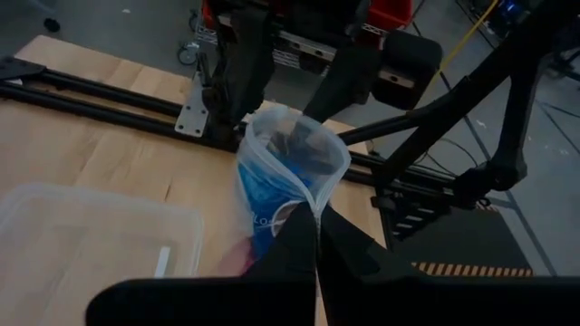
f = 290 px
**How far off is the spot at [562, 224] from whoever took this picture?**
89.6 in

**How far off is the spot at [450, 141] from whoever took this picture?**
96.9 in

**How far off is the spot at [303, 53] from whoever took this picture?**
9.5 in

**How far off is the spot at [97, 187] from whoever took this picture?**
17.6 in

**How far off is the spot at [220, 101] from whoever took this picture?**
19.2 in

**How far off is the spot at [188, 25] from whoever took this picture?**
83.2 in

